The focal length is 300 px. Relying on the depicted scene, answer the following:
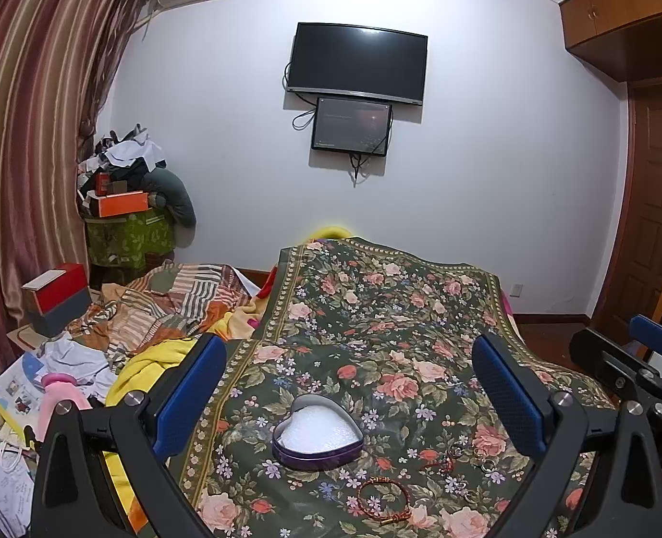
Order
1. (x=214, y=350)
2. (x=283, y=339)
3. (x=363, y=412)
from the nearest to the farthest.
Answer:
1. (x=214, y=350)
2. (x=363, y=412)
3. (x=283, y=339)

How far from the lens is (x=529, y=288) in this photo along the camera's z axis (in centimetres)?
171.5

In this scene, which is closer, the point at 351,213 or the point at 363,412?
the point at 363,412

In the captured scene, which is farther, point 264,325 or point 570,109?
point 570,109

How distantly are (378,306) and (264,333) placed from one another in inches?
12.12

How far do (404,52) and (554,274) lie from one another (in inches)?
69.27

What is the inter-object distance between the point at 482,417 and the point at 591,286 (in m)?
2.274

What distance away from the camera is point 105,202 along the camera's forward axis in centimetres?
112.0

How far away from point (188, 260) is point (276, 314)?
1.367 m

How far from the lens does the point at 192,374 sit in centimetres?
8.6

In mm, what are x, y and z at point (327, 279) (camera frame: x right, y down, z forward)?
(-10, 29, 806)

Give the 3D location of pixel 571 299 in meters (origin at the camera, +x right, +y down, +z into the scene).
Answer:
(1.844, 0.266, 1.718)

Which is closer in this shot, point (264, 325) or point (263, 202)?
point (264, 325)

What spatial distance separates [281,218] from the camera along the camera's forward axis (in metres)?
1.652

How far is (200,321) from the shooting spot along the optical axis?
89.9cm

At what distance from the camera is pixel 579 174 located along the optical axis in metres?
1.407

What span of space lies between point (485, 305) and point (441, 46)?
4.757 ft

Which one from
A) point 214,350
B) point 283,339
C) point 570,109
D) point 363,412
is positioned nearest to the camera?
point 214,350

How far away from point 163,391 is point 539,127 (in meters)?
2.063

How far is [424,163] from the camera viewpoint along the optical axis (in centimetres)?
149.7

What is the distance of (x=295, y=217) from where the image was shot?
164.8 centimetres

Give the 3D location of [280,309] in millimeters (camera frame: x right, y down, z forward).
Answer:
(-120, 96, 689)

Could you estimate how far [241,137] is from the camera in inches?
59.17
